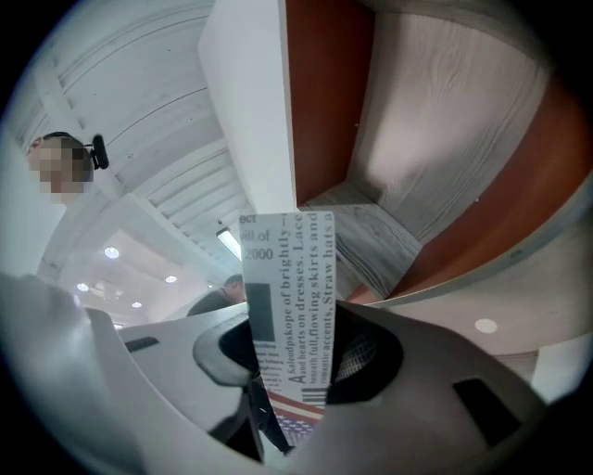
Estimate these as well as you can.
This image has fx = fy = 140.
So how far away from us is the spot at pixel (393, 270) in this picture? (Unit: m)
Roughly 0.191m from the viewpoint.

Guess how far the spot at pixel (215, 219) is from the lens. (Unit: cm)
Close to 209.2cm.

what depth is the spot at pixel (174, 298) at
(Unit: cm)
Close to 385.5cm.

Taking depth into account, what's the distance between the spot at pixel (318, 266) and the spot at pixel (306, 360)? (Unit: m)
Somewhere around 0.061m.

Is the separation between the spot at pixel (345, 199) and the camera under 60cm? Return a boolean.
true

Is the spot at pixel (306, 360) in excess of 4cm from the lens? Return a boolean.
true

